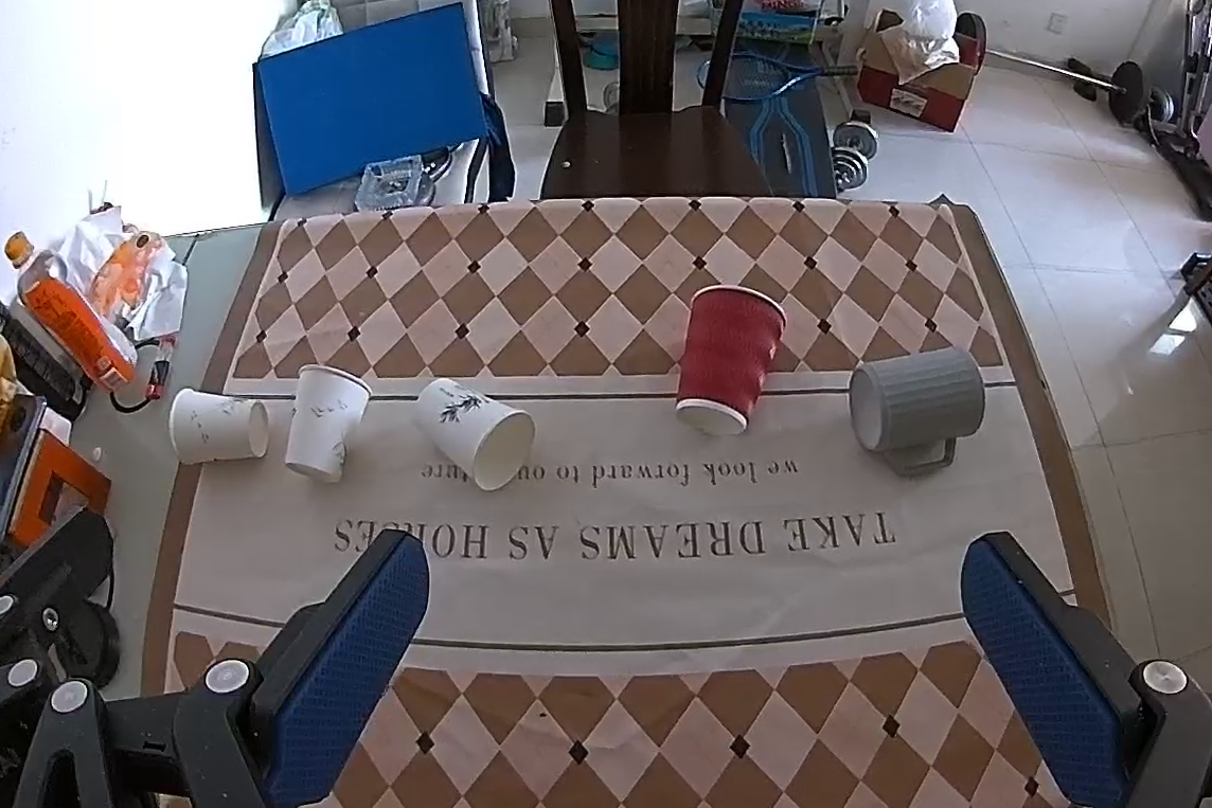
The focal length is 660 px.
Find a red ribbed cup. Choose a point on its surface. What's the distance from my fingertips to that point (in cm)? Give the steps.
Where the fingertips would meet: at (698, 531), depth: about 12.9 cm
Red ribbed cup: at (728, 355), depth: about 56.4 cm
Forward = object depth - fingertip depth = 56.4 - 12.9 = 43.5 cm
Right of the fingertips: about 2.9 cm
Down from the fingertips: about -3.3 cm
Total distance = sqrt(forward^2 + right^2 + down^2) = sqrt(43.5^2 + 2.9^2 + (-3.3)^2) = 43.7 cm
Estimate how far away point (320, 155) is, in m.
1.13
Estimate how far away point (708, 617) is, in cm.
50.3
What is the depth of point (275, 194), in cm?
115.7
